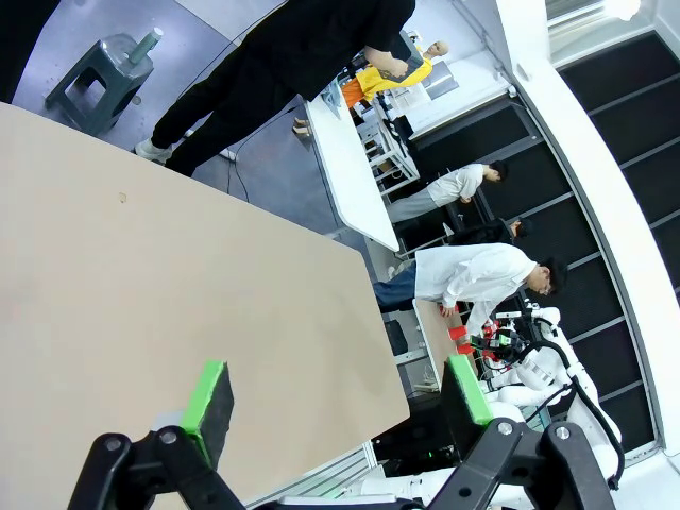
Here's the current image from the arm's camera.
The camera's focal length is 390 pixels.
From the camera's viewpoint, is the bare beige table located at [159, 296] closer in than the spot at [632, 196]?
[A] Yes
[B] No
A
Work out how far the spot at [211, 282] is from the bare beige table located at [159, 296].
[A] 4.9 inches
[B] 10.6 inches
A
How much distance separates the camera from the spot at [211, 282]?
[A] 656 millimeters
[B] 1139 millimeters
A
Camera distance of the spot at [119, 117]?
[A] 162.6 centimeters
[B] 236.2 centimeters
A
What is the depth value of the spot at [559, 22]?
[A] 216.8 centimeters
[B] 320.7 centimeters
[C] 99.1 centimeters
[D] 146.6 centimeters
B
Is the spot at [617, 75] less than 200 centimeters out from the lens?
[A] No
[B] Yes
A
